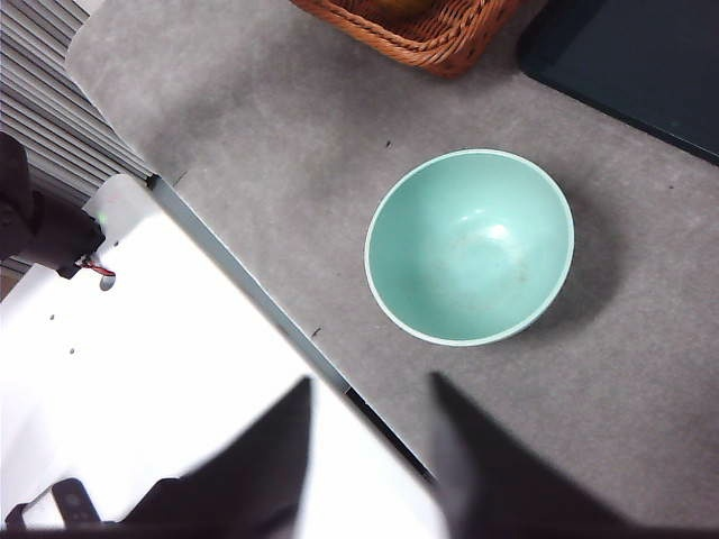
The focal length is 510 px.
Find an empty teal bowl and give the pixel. (470, 247)
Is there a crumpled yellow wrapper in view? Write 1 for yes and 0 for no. 0
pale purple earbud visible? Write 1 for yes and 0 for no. 0
